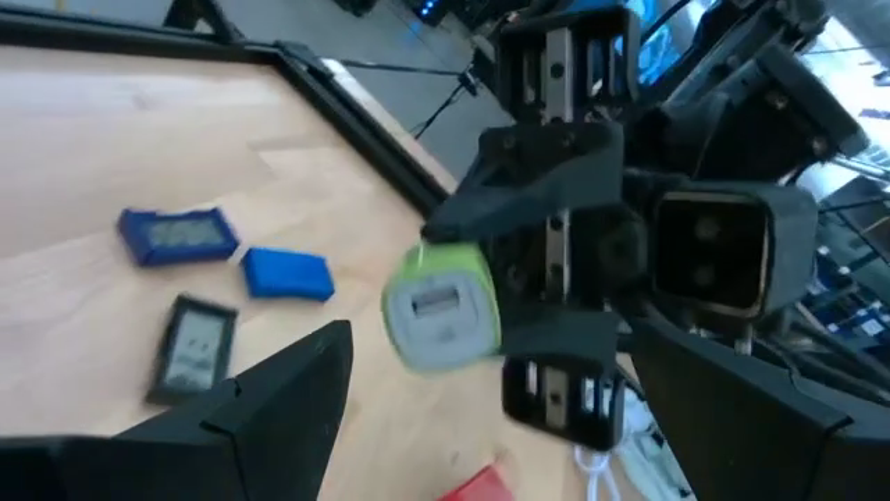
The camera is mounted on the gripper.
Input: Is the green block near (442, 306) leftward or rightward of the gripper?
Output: Pretty sure it's left.
